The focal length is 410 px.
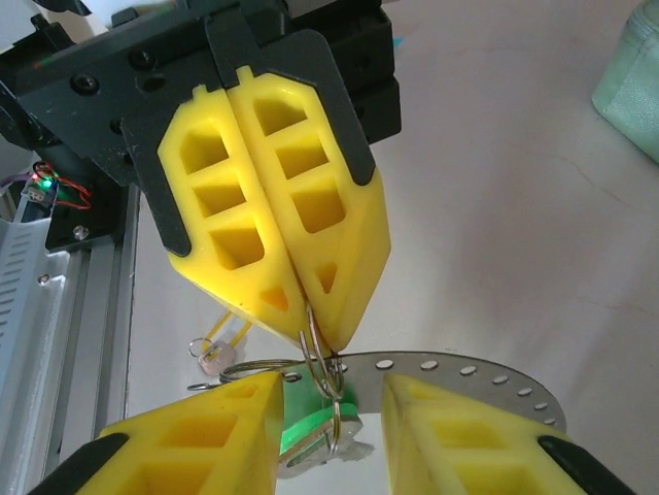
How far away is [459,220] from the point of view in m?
0.35

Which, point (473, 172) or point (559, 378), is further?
point (473, 172)

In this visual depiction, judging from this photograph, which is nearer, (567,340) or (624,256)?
(567,340)

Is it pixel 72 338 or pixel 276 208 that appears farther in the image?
pixel 72 338

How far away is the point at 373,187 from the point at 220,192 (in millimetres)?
35

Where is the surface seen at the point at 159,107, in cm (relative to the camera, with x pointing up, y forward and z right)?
(3.5, 10.0, -4.2)

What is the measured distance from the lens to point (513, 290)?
0.991ft

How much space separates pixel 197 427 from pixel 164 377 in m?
0.24

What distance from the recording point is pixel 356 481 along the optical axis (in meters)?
0.24

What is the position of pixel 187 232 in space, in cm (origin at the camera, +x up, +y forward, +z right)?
(0.3, 9.1, -3.2)

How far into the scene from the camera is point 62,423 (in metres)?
0.28

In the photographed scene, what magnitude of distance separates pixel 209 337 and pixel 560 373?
244 mm

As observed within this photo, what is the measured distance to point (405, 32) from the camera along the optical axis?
0.56m

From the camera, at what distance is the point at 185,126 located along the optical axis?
0.311 feet

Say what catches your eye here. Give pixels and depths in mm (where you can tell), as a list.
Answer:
- green key (314,425): 101 mm
- keyring (336,386)

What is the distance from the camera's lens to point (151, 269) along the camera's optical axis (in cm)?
35.0

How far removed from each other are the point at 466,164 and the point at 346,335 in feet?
1.11

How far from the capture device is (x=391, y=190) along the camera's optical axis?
1.242 ft
